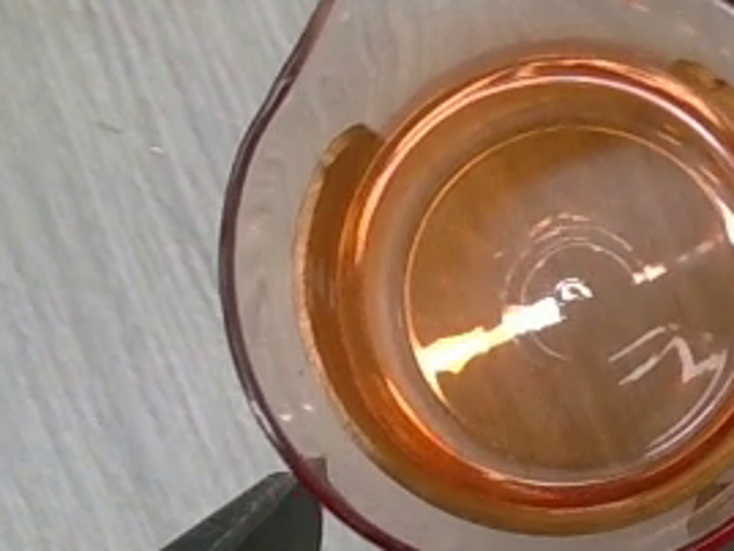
> Point (533, 473) nearer to the lens than point (55, 249)?
yes
> how far away is point (107, 181) from the camera in this shot
Roughly is fine.
approximately 26 cm
> Compute the depth of point (75, 241) in camera coordinates. Roughly is fine.
approximately 27 cm
> In this picture, how far from the camera is point (88, 113)? Roughly is fine.
approximately 27 cm
> distance from camera to point (571, 336)? Roughly is fine.
approximately 13 cm
